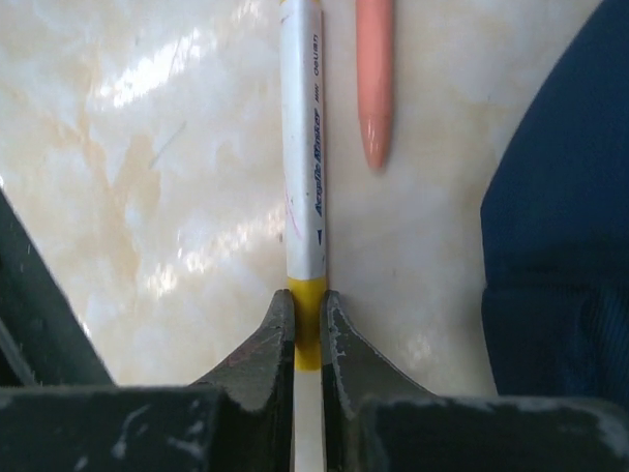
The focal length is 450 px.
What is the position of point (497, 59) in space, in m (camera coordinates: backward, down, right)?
(-0.143, -0.057, 0.059)

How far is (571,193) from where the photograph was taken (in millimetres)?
97

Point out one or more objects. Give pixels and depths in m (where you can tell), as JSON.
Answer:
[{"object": "white acrylic marker", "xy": [304, 141]}, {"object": "worktop", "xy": [144, 193], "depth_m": 0.154}]

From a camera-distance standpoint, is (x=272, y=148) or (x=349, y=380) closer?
(x=349, y=380)

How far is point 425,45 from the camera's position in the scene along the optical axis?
14.4cm

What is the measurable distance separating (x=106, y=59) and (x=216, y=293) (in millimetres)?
87

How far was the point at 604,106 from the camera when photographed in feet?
0.298

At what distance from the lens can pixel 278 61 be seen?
14.7cm

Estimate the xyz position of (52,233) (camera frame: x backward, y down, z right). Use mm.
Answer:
(-157, -1, -92)

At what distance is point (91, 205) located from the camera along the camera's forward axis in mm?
156

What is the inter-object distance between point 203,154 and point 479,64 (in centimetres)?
9.6

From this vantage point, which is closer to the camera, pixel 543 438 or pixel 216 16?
pixel 543 438

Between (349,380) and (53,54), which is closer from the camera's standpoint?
(349,380)

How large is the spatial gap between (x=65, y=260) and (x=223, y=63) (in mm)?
88

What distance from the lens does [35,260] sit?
163 mm

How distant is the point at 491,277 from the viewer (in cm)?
13.0

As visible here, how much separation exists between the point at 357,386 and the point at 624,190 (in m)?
0.062

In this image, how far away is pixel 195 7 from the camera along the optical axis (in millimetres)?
147
